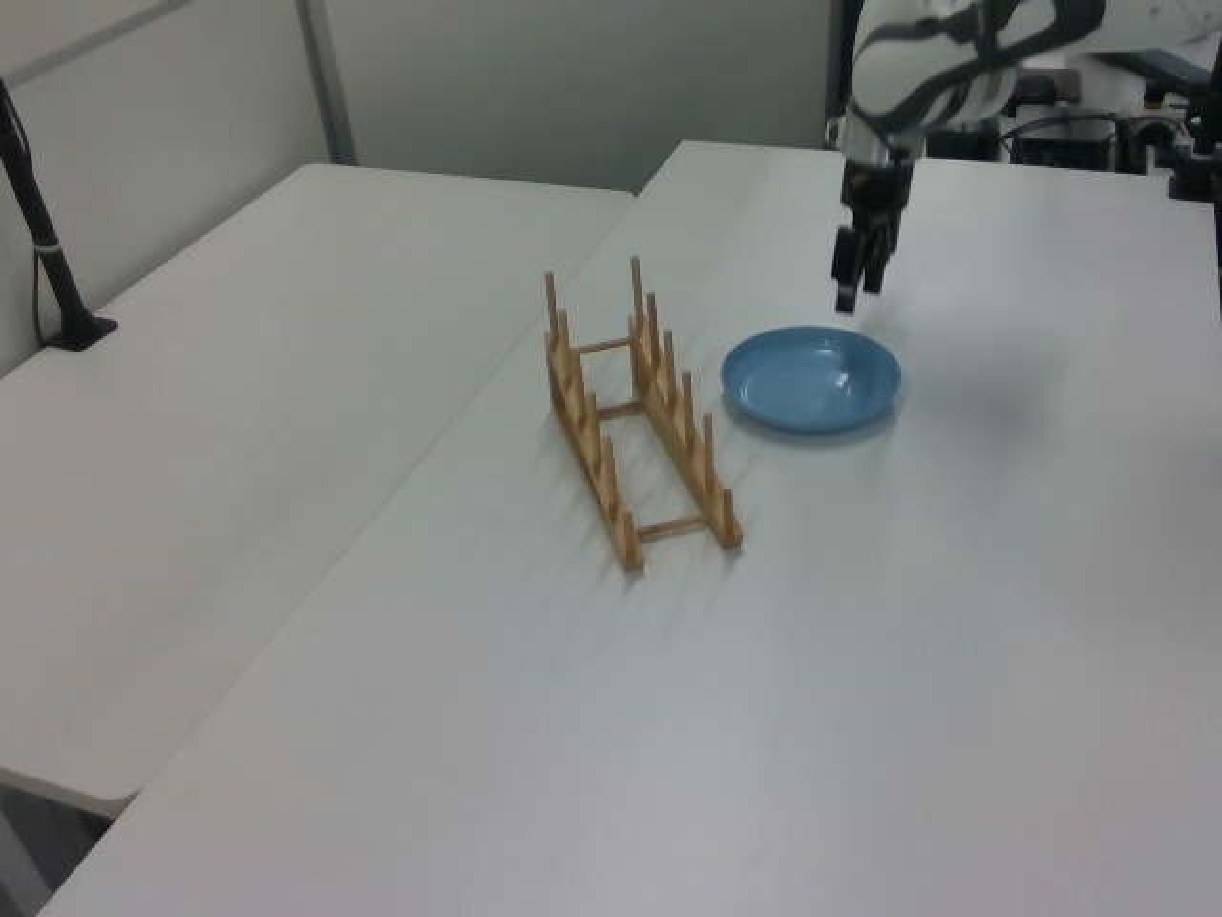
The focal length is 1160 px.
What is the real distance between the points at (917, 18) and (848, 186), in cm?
18.7
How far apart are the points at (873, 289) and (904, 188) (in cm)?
15.2
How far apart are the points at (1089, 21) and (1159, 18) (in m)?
0.054
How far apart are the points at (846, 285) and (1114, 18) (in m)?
0.408
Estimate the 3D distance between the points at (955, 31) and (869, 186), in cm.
24.1
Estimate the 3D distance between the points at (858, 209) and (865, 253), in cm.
5.4
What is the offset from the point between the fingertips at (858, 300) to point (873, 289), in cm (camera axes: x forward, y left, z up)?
3.1, -2.5, 1.8
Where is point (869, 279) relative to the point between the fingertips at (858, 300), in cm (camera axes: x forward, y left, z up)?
2.9, -2.0, 2.9
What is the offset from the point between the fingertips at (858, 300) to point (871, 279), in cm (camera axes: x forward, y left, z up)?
2.8, -2.2, 2.9
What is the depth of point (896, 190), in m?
1.274
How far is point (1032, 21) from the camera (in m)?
1.000
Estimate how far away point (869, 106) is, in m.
1.126
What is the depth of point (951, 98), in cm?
112.2
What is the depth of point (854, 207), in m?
1.291
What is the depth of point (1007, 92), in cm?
116.8
